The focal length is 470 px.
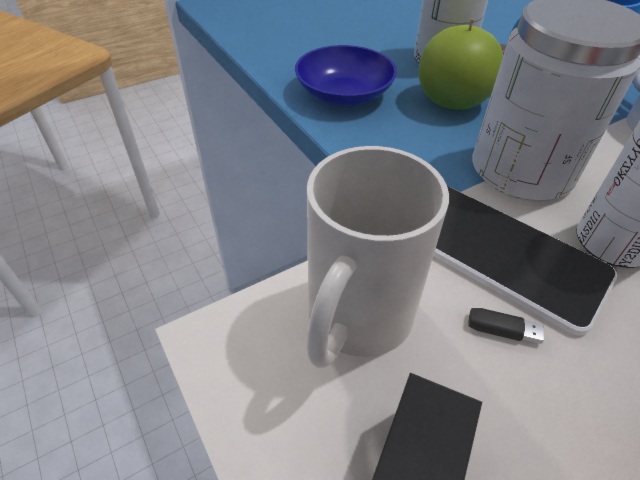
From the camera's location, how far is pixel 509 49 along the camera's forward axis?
0.33 metres

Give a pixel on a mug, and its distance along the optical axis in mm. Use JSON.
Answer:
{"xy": [375, 263], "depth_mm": 220}

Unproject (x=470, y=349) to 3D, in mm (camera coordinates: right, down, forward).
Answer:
(93, 67, 289)

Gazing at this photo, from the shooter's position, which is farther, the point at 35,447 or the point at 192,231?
the point at 192,231

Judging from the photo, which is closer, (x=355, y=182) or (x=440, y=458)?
(x=440, y=458)

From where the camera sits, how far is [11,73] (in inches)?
35.74

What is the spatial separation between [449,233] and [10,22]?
46.25 inches

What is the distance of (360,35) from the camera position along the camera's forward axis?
583 millimetres

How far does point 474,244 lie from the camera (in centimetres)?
33.7

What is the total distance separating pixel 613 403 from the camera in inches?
10.51

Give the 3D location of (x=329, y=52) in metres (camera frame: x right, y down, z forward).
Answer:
(0.010, -0.201, 0.504)

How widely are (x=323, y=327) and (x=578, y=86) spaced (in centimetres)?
23.3

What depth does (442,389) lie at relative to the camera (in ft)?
0.73

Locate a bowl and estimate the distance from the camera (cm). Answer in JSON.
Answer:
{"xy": [345, 74], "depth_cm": 50.7}

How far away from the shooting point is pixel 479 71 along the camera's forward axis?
419mm

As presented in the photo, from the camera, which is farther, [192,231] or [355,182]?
[192,231]

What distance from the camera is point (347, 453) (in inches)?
9.72

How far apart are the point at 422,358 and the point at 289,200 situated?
0.78 metres

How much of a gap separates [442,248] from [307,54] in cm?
27.3
